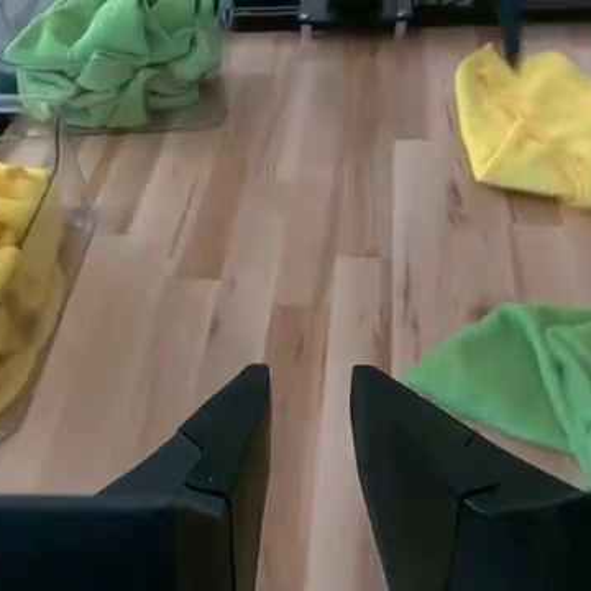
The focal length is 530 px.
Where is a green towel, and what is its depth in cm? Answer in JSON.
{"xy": [112, 56], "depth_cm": 48.4}
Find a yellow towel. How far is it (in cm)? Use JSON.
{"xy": [568, 142], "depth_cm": 43.5}
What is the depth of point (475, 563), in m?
0.058
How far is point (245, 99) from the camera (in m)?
0.563
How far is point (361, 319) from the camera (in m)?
0.387
